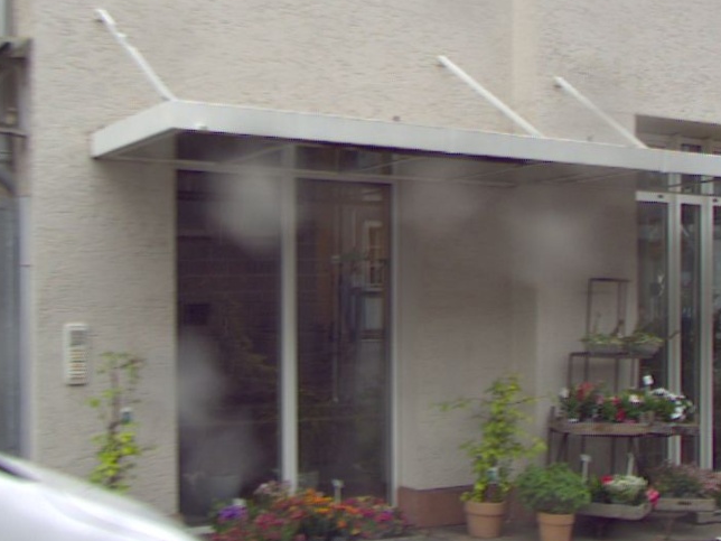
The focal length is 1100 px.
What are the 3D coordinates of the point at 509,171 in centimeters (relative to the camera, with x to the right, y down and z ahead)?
(110, -69, 832)

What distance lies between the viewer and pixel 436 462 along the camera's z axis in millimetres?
7999

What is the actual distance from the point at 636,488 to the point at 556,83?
9.42ft

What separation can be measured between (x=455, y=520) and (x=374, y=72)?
3029mm

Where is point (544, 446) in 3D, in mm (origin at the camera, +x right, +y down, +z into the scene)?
(1353, 1250, 8165)

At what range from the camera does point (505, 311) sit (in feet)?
27.3

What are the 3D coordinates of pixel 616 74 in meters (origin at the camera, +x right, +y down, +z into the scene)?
(1.96, -1.44, 8.73)

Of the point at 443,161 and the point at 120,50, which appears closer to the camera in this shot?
the point at 120,50

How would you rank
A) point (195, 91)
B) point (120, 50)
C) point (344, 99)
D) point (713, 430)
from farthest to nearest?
point (713, 430), point (344, 99), point (120, 50), point (195, 91)

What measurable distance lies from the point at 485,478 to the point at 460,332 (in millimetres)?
1051

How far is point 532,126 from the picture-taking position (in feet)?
22.7

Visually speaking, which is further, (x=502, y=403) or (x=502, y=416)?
(x=502, y=403)

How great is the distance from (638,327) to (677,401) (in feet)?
1.91

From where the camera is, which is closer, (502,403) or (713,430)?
(502,403)

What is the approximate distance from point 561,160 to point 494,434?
1994 millimetres

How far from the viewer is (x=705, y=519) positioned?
797cm

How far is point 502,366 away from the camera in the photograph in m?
8.12

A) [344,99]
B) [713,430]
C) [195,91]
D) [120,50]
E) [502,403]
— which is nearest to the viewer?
[195,91]

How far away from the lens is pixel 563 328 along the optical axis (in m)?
8.31

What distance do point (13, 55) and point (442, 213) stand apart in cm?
318

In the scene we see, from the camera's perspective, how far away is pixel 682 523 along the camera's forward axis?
7816 millimetres

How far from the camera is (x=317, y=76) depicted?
294 inches

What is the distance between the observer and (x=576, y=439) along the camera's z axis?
7.80m
